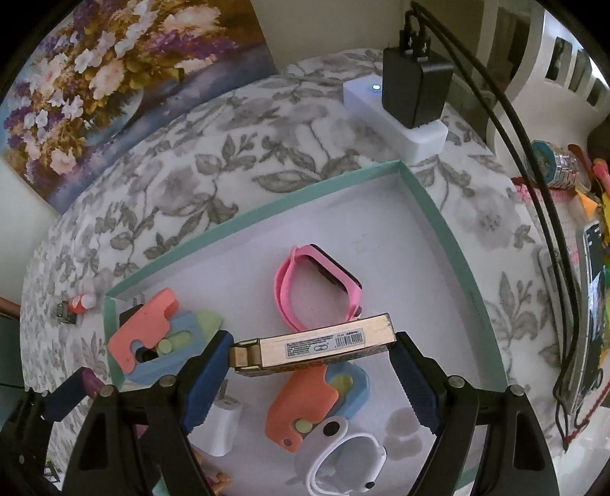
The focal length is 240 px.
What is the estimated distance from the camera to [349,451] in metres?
0.112

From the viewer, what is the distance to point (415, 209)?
154 mm

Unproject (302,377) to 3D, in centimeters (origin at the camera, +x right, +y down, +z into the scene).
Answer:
(-0.4, 6.2, 12.3)

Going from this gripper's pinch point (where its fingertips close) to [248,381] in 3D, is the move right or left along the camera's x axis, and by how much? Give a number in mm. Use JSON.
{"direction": "left", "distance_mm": 44}

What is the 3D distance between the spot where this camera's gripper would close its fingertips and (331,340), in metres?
0.023

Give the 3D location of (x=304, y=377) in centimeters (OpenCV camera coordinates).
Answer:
(-0.3, 6.1, 12.2)

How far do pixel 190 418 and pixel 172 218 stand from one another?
7.94 inches

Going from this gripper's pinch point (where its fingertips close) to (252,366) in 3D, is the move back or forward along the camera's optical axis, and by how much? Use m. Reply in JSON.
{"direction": "back", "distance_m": 0.026}

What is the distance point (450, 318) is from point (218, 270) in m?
0.174

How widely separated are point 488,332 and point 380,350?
0.073 metres

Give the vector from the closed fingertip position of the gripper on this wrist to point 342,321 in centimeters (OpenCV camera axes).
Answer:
(2.1, -0.3, 1.9)

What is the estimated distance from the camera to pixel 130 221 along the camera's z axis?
0.222 m

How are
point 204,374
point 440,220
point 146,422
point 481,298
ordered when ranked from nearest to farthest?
point 146,422
point 204,374
point 481,298
point 440,220

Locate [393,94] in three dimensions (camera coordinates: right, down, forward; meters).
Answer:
(0.066, -0.138, 0.138)

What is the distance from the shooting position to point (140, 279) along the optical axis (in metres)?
0.169

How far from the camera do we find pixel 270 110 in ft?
0.747

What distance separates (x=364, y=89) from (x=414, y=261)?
17.7 cm

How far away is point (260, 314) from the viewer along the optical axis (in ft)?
0.522

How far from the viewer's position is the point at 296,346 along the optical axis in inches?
4.19

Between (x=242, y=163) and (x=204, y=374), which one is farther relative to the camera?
(x=242, y=163)

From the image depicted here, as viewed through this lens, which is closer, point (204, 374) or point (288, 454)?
point (204, 374)

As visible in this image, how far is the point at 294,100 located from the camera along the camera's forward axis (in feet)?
0.744

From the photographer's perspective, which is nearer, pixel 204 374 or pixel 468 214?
pixel 204 374

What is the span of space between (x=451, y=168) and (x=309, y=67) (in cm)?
26.0

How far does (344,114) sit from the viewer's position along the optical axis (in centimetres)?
20.5

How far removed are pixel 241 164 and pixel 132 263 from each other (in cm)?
15.9

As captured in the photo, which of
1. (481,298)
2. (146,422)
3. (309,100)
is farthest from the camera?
(309,100)
